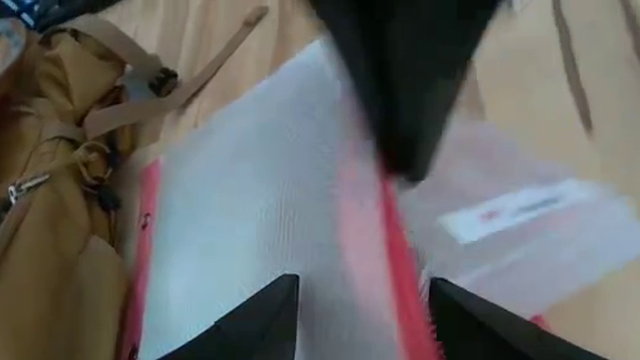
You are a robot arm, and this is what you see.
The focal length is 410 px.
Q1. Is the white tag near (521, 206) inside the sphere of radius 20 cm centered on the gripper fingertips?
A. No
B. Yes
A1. B. Yes

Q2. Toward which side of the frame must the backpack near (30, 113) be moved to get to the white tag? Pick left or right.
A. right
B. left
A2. A. right

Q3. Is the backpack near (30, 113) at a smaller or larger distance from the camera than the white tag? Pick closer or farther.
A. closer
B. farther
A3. B. farther

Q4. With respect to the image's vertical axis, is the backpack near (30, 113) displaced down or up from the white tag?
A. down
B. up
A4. B. up

